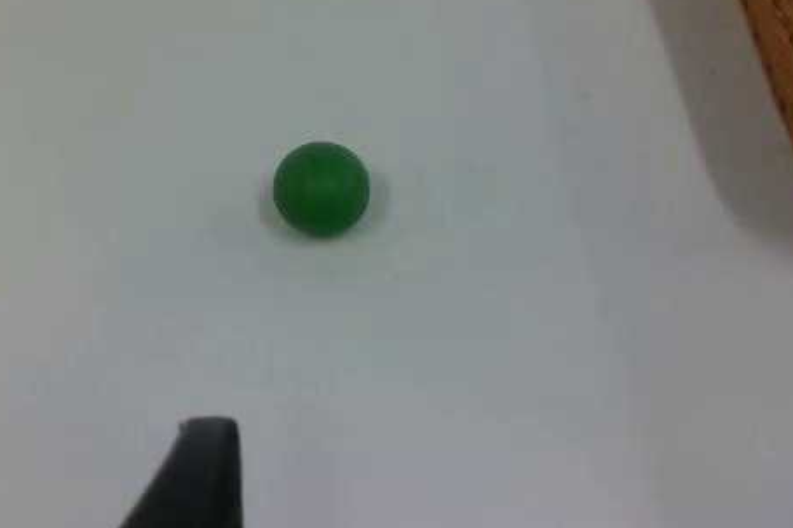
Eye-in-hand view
**gripper aperture needed for the ball at x=321, y=189?**
Edge to edge, the ball at x=321, y=189 spans 0.044 meters.

